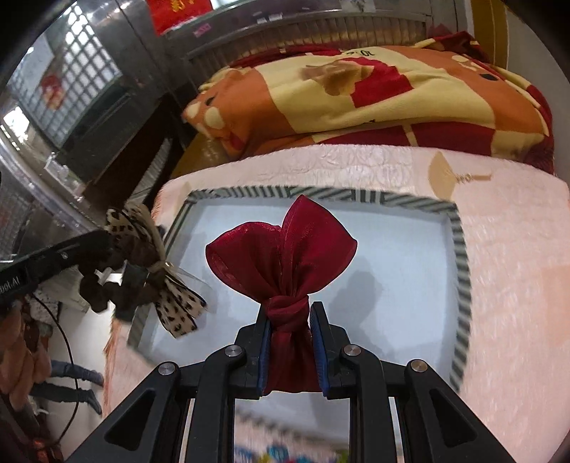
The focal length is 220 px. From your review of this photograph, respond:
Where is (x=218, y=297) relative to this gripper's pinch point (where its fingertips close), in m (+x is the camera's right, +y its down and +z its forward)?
(-0.076, 0.013, 0.099)

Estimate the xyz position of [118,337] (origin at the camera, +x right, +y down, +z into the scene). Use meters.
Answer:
(-0.255, 0.129, 0.241)

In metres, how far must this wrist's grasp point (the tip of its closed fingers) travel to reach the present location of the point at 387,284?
0.109

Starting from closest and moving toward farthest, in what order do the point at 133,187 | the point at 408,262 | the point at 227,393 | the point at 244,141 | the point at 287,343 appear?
the point at 227,393, the point at 287,343, the point at 408,262, the point at 244,141, the point at 133,187

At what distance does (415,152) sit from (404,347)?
225 mm

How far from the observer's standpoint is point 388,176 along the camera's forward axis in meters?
0.230

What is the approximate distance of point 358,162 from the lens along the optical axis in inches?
9.41

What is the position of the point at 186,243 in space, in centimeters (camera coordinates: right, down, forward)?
(-13.8, -1.2, 27.7)

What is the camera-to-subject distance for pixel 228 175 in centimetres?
29.7

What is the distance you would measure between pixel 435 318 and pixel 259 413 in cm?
18.2

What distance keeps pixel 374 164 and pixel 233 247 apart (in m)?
0.216

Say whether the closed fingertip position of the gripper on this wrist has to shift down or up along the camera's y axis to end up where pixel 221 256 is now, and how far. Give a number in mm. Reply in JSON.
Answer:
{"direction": "up", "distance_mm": 34}

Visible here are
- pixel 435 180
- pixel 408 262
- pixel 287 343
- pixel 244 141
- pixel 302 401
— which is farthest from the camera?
pixel 244 141

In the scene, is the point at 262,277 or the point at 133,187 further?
the point at 133,187

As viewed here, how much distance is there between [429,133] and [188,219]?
351 mm

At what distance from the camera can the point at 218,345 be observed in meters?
0.203

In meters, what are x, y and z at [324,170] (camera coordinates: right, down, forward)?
(0.045, -0.099, 0.251)

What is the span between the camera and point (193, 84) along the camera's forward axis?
1.411 feet

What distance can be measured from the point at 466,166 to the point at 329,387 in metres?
0.303

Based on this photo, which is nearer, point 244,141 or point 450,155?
point 450,155

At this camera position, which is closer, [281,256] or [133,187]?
[281,256]

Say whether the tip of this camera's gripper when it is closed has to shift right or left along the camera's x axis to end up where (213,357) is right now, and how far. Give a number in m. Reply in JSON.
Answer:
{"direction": "left", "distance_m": 0.029}

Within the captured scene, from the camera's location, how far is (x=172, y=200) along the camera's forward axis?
0.323 metres

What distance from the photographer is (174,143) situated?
531mm

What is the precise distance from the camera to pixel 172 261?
0.850ft

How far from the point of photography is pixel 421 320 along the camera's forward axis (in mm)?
162

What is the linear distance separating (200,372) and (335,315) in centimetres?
14.3
